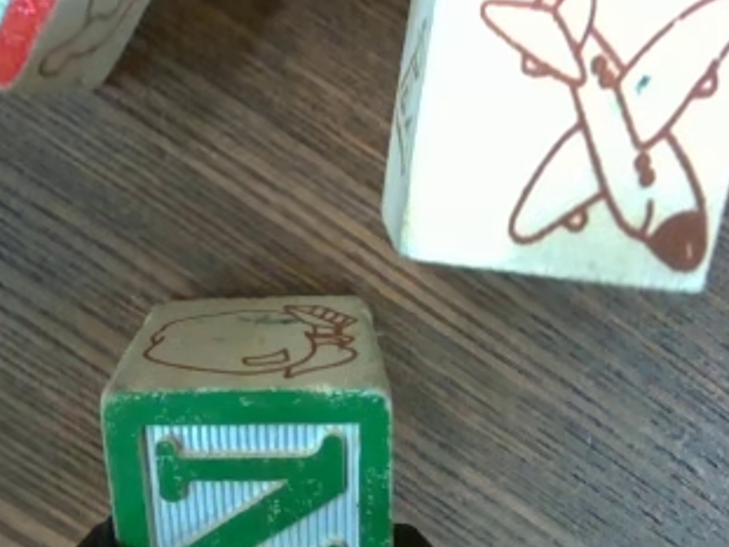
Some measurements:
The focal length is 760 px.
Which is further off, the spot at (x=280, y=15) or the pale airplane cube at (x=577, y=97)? The spot at (x=280, y=15)
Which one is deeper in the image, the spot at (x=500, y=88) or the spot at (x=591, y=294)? The spot at (x=591, y=294)
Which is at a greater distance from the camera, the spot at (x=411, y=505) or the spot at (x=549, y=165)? The spot at (x=411, y=505)
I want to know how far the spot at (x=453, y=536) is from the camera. 11.7 centimeters
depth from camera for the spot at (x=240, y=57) 9.8 centimeters
